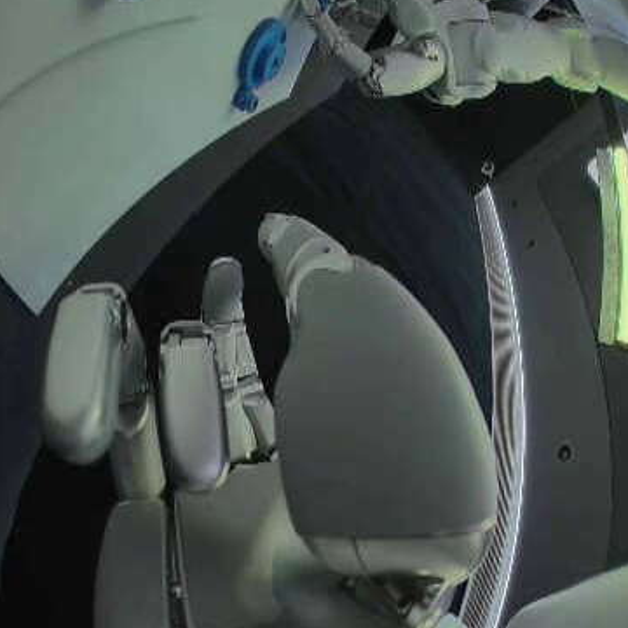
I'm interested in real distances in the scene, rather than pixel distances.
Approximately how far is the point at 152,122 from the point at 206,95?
0.056 meters

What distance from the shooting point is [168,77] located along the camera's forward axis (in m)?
0.101

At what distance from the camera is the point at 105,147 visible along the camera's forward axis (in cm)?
8.9

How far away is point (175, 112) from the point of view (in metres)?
0.129

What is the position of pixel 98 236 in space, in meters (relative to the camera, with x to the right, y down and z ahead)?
(-0.152, -0.046, 0.120)

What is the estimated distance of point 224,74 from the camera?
0.149m

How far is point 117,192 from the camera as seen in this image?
12.0cm

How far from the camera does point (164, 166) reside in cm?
15.7

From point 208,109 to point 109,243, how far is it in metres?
0.126

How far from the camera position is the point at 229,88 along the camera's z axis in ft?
0.554

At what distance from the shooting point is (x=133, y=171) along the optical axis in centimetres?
12.4

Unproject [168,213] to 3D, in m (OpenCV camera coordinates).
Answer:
(-0.159, -0.090, 0.219)

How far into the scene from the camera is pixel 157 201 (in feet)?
0.620

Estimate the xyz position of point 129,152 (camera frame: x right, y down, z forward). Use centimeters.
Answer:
(-11.8, -8.7, 11.1)

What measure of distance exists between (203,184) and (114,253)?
0.141 meters

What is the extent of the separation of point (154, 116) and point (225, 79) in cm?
7.7
